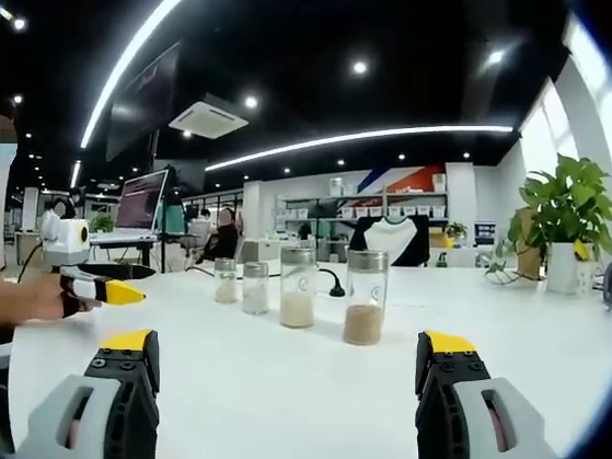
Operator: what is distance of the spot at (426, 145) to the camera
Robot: around 438.4 centimetres
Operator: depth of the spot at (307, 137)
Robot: around 448.4 centimetres
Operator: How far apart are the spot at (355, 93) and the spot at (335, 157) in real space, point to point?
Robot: around 256.2 centimetres
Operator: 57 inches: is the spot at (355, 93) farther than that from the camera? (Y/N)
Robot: Y
